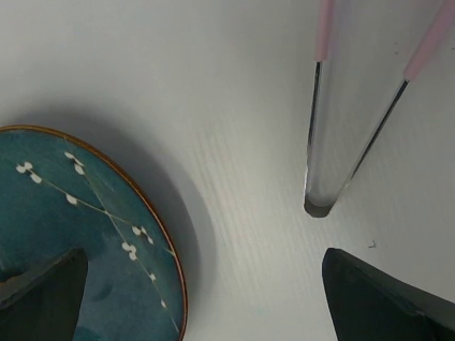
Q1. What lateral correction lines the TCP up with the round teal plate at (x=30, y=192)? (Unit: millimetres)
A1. 129 to the left

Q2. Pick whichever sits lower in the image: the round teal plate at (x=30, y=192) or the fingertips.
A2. The fingertips

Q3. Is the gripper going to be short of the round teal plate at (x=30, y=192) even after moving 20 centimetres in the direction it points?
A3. No

